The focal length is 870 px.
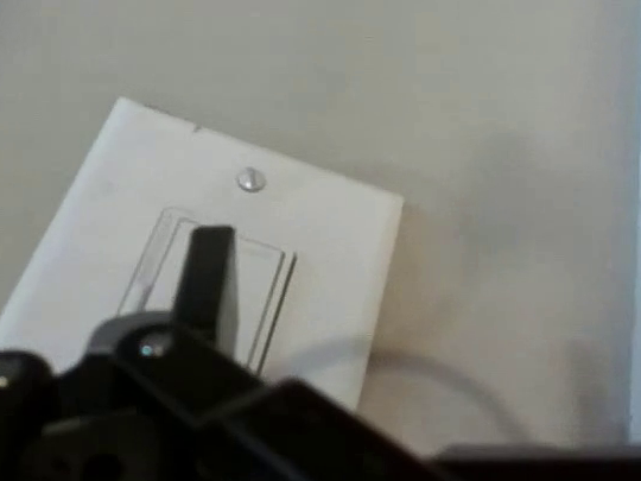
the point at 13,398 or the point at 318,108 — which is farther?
the point at 318,108

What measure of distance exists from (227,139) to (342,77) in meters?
0.048

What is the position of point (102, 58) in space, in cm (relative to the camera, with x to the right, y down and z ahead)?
(-5.9, -5.0, 23.4)

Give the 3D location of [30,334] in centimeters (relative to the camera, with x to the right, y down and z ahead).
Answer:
(-6.2, 2.0, 18.7)

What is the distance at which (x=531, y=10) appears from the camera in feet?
0.948

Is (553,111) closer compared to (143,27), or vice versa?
(143,27)

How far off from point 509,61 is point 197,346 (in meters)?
0.189

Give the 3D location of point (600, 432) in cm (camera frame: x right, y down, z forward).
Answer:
(6.8, 4.7, 21.7)

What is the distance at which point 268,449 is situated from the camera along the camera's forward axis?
8.9 cm

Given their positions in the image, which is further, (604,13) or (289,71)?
(604,13)

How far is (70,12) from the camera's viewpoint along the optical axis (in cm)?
23.8

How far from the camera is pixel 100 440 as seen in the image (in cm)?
11.4

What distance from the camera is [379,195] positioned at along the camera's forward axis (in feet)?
0.742

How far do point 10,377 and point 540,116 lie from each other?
0.198m

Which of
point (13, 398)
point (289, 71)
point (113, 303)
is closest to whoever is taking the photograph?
point (13, 398)

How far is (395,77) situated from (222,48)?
52mm

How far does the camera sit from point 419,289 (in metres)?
0.224

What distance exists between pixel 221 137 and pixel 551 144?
0.102 meters

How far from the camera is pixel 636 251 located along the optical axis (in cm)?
24.9

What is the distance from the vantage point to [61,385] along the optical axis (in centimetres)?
11.4

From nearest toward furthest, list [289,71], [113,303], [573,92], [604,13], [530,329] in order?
[113,303]
[530,329]
[289,71]
[573,92]
[604,13]

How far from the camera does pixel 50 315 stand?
18.9 cm

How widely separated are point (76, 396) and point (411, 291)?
0.400 feet
